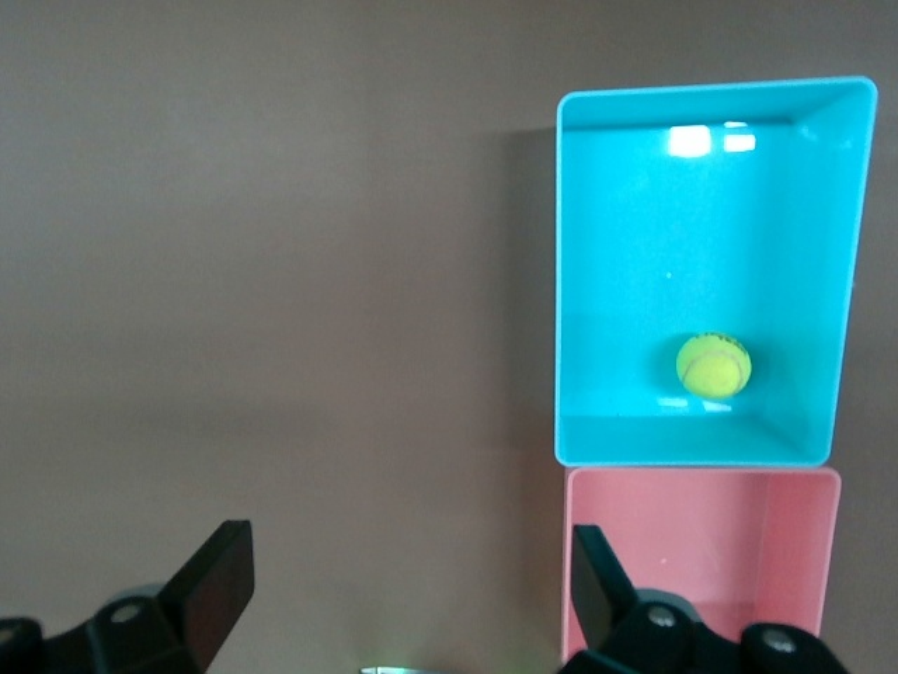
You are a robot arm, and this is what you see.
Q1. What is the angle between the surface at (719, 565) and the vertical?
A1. ~89 degrees

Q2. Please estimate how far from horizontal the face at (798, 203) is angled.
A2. ~84 degrees

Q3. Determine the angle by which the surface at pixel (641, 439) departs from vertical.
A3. ~4 degrees

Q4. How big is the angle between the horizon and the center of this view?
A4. ~77 degrees

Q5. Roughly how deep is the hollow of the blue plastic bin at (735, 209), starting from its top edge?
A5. ~9 cm

